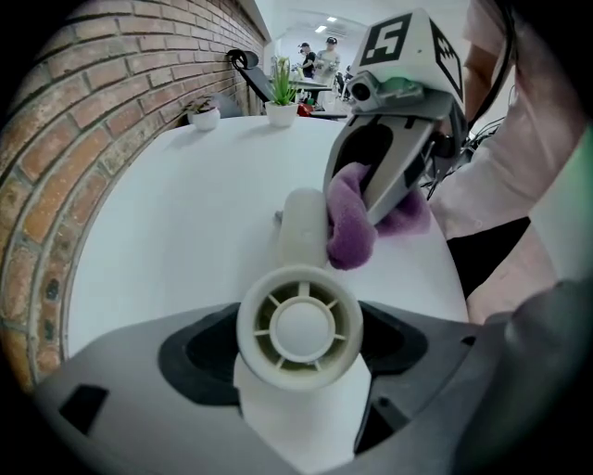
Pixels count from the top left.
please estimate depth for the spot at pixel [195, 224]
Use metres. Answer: 0.133 metres.
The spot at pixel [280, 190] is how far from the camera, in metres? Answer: 0.164 metres.
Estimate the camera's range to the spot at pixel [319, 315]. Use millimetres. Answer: 71 millimetres.
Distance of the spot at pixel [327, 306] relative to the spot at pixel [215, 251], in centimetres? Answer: 11.2 centimetres.
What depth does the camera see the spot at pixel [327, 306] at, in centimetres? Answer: 7.8 centimetres.
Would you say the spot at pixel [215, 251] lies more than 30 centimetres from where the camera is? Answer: No.
